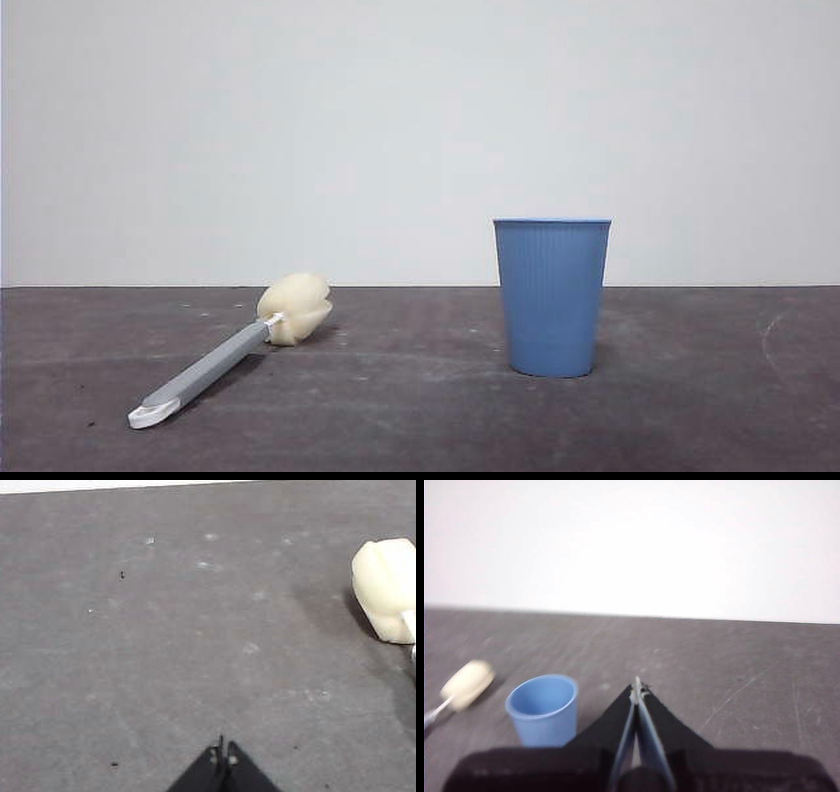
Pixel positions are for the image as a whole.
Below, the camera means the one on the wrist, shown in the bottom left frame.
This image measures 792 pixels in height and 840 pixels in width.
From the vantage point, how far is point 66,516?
0.653m

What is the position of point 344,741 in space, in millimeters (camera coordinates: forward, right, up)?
(306, 77, -60)

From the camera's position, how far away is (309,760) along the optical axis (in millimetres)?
294

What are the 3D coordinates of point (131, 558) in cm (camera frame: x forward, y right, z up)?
(54.1, -7.5, 7.6)

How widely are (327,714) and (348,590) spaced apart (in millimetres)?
177

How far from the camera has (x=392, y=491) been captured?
702 mm

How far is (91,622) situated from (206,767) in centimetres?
33.6

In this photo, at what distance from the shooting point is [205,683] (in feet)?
1.178

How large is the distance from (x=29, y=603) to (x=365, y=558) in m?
0.275

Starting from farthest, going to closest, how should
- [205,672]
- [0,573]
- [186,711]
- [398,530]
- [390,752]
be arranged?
[398,530] → [0,573] → [205,672] → [186,711] → [390,752]

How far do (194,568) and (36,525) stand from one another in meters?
0.222

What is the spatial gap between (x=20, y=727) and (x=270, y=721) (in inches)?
5.86

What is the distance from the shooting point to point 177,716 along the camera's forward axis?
1.083 ft

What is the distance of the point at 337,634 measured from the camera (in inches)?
16.09

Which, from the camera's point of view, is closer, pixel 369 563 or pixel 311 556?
pixel 369 563

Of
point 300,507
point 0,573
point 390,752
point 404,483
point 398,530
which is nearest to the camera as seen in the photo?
point 390,752

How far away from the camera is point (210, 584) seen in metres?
0.489

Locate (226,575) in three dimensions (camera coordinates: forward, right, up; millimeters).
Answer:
(504, 17, 55)

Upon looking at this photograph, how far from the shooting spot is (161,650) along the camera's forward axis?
0.397 metres

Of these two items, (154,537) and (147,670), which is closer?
(147,670)

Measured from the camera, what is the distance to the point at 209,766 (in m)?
0.114

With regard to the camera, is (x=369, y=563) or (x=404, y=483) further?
(x=404, y=483)

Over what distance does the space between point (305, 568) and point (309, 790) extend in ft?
0.916
